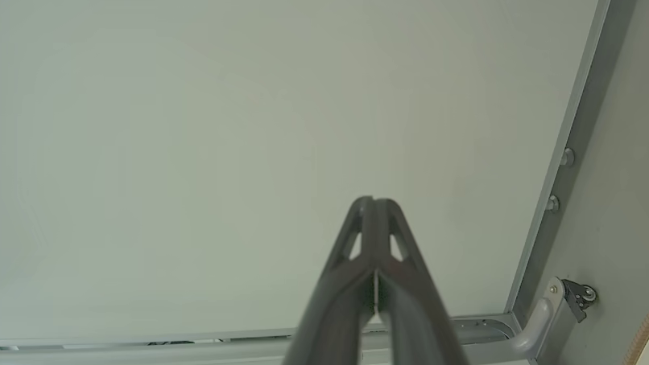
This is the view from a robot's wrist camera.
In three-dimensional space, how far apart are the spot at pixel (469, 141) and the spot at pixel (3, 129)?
About 77.1 cm.
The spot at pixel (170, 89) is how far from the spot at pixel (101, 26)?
About 12.3 cm.
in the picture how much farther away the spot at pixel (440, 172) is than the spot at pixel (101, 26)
About 13.0 cm.
